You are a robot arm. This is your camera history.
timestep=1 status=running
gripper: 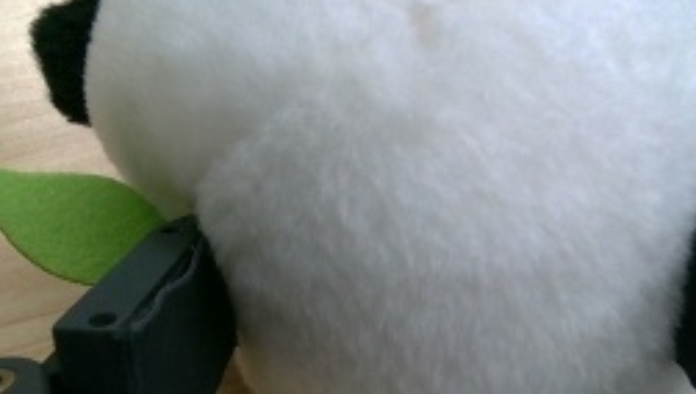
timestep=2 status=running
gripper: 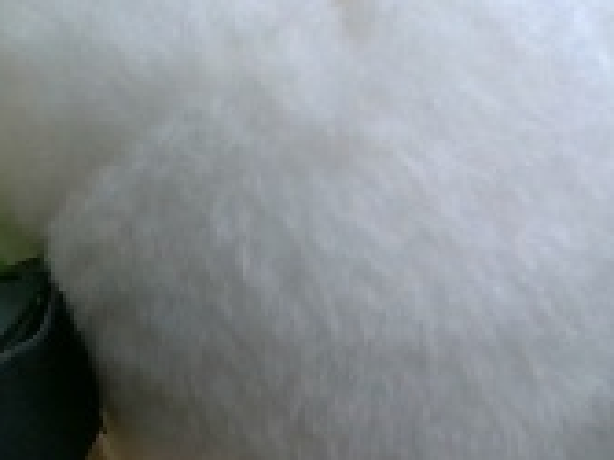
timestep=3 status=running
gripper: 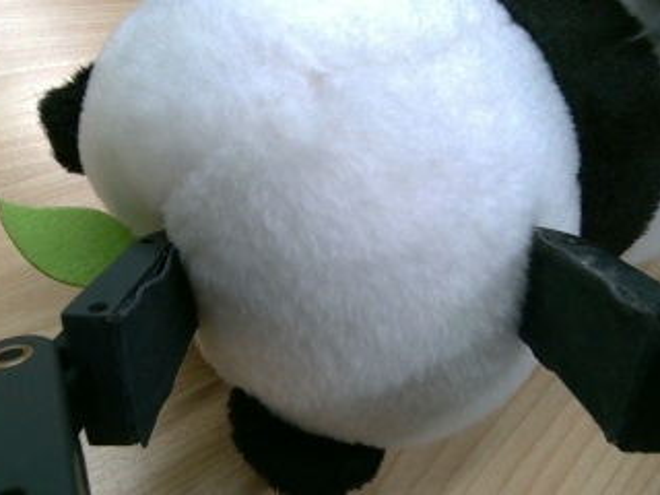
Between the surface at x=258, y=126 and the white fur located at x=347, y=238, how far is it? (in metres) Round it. 0.03 m
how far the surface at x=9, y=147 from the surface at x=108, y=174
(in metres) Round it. 0.13 m
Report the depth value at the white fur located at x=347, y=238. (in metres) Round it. 0.08 m
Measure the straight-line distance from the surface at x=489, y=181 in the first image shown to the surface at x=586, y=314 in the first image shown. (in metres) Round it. 0.02 m
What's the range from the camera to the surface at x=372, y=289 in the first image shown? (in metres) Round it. 0.08 m
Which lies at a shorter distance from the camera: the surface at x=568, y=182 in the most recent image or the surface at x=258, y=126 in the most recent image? the surface at x=258, y=126 in the most recent image
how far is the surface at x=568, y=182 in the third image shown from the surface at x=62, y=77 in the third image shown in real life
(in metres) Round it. 0.23 m
